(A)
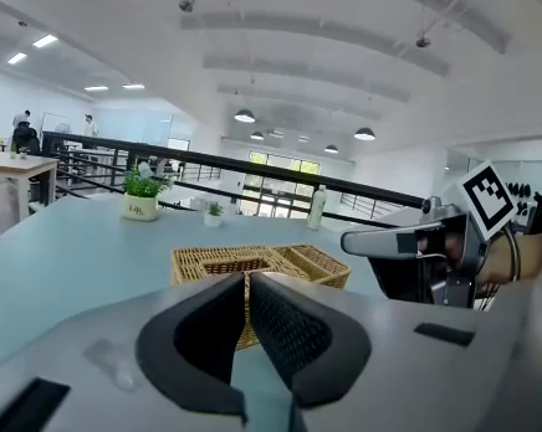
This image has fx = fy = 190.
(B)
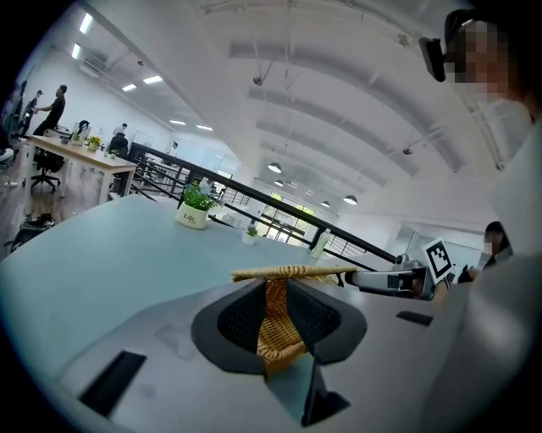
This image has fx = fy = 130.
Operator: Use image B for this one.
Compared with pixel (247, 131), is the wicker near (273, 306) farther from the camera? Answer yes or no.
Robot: no
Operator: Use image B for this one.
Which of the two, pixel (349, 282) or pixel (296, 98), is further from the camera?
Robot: pixel (296, 98)
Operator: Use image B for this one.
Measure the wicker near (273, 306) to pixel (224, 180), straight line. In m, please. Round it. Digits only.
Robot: 1.11
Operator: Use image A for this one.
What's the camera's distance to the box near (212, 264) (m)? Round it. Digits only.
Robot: 0.26
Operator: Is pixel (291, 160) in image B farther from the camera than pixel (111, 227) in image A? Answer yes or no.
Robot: yes
